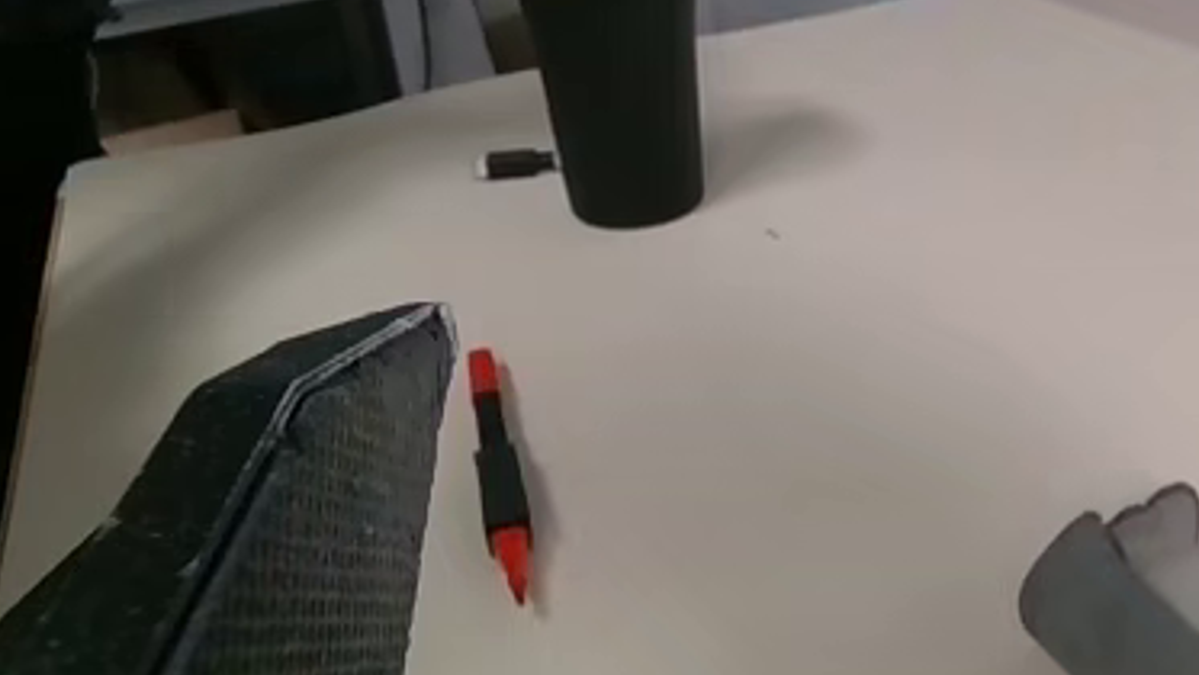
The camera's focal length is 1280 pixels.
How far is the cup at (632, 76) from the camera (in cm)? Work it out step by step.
True span ≈ 6.2 cm
Opposite edges: (543, 78), (694, 76)
Span in the image = sqrt((694 - 543)^2 + (78 - 76)^2) = 151 px
Depth = focal length * true span / span in the image = 1280 * 6.2 / 151 = 52.6 cm
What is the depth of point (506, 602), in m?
0.338
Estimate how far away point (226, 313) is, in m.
0.509
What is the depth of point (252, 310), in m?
0.510
